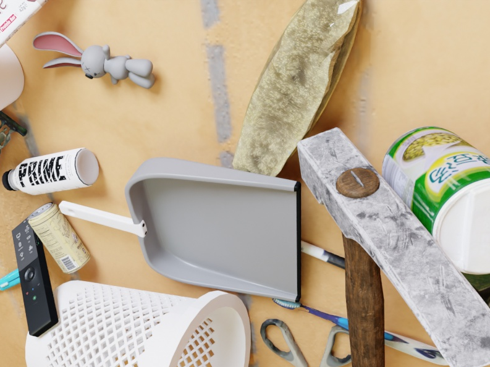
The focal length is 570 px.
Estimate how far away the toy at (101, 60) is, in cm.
51.6
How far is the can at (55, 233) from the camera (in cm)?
66.5
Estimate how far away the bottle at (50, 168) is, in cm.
61.3
